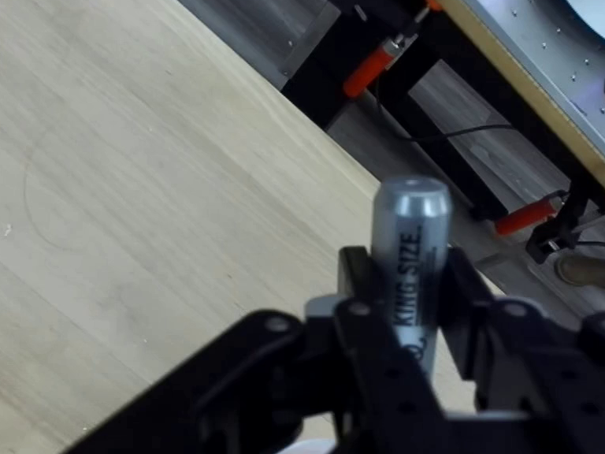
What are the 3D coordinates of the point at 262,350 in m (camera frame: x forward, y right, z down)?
(0.111, -0.008, 0.024)

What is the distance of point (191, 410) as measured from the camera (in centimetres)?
9.4

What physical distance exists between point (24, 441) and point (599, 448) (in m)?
0.225

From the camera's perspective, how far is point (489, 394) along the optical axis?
129mm

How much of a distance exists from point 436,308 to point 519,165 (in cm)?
178.5

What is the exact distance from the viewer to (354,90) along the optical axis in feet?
2.120

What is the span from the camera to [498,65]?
525 mm

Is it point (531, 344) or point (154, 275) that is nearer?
point (531, 344)

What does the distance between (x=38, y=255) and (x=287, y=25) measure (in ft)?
4.964

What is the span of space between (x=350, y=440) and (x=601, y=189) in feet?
1.765

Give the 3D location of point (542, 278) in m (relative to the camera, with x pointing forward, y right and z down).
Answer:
(1.733, 0.718, 0.155)

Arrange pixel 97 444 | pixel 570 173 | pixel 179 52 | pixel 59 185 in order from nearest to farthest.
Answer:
1. pixel 97 444
2. pixel 59 185
3. pixel 179 52
4. pixel 570 173

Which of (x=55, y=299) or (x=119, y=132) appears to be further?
(x=119, y=132)

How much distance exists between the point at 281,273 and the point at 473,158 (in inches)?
60.15

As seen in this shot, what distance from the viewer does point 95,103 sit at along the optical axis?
0.311m

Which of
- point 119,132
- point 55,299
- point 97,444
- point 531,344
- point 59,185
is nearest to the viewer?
point 97,444

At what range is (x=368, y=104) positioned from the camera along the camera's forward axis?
165.2cm

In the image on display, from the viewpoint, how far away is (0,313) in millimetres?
249

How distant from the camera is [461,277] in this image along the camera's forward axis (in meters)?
0.150

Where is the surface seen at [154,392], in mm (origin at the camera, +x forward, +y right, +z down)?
(98, -25, 28)

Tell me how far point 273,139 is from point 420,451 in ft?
0.954

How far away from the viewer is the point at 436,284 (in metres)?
0.161

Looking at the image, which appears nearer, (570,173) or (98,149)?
(98,149)
